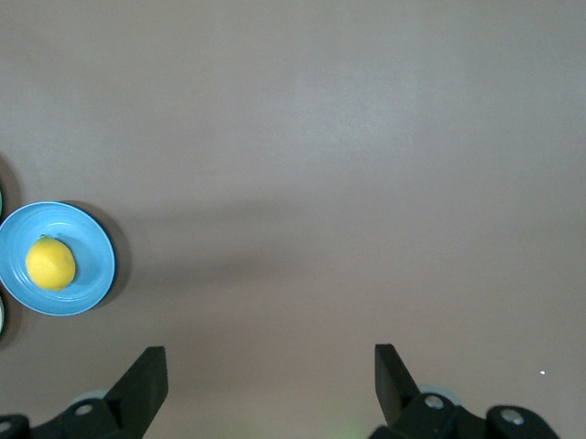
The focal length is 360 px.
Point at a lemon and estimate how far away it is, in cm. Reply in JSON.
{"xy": [51, 263], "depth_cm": 55.1}
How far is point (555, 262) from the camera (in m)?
0.622
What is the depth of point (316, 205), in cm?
59.9
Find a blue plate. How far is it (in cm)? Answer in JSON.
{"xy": [90, 250], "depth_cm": 59.7}
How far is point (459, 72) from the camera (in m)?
0.564
